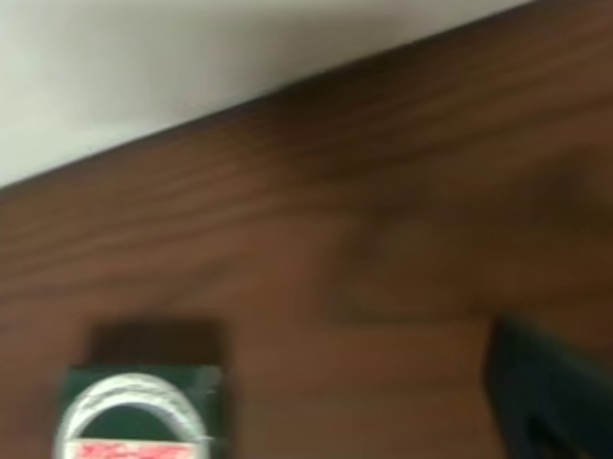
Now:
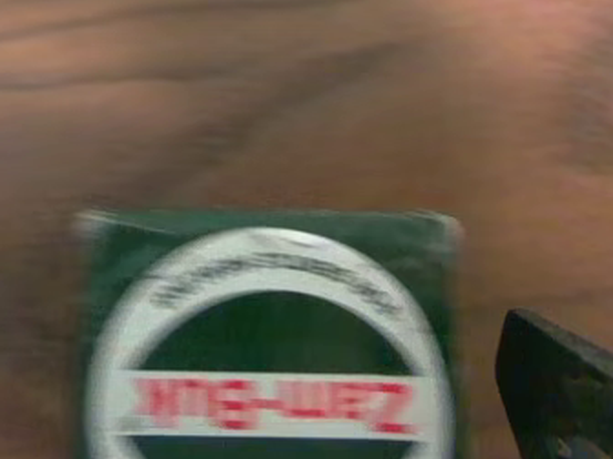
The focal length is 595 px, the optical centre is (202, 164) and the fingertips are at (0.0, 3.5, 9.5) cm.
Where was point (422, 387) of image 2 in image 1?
[197, 448]
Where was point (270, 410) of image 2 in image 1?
[132, 457]
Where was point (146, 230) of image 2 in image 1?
[83, 373]
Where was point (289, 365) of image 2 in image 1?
[139, 436]
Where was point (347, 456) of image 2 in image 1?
out of view
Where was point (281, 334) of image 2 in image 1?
[136, 422]
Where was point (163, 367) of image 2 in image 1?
[87, 436]
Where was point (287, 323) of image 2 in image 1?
[139, 417]
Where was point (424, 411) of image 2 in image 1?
out of view
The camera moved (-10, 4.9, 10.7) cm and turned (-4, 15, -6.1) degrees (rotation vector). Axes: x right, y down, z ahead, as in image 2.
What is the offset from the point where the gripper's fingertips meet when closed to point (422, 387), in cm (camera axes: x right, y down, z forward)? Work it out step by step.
Same point in image 1: (197, 448)
Lens distortion: small
Without the rotation = (197, 448) rotated by (4, -15, 6.1) degrees = (11, 399)
Parallax in x = 11 − 422 = -411 px
Pixels from centre = 11 − 202 = -191 px
Depth = (focal length × move right − pixels from centre × move ahead) / parallax = (595 × (-10) − (-191) × 10.7) / (-411) = (-5950 − (-2043.7)) / (-411) = -3906.3 / (-411) = 9.5 cm
Right of the camera = (x − centre x) × depth / focal length = (422 − 202) × 9.5 / 595 = 3.5 cm
Down from the camera = (y − centre y) × depth / focal length = (387 − 164) × 9.5 / 595 = 3.6 cm
Offset = (right, down, depth) − fingertips = (3.5, 3.6, 9.5) − (0.0, 3.5, 9.5) = (3.5, 0.1, 0.0) cm
Is that point where the fingertips would close? maybe
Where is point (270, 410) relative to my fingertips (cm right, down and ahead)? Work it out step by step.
Same point in image 1: (132, 457)
Lens distortion: small
Without the rotation = (132, 457) rotated by (4, -15, 6.1) degrees = (-61, 409)
Parallax in x = -61 − 270 = -331 px
Pixels from centre = -61 − 202 = -263 px
Depth = (focal length × move right − pixels from centre × move ahead) / parallax = (595 × (-10) − (-263) × 10.7) / (-331) = (-5950 − (-2814.1)) / (-331) = -3135.9 / (-331) = 9.5 cm
Right of the camera = (x − centre x) × depth / focal length = (270 − 202) × 9.5 / 595 = 1.1 cm
Down from the camera = (y − centre y) × depth / focal length = (410 − 164) × 9.5 / 595 = 3.9 cm
Offset = (right, down, depth) − fingertips = (1.1, 3.9, 9.5) − (0.0, 3.5, 9.5) = (1.1, 0.4, 0.0) cm
Is that point where the fingertips would close? yes
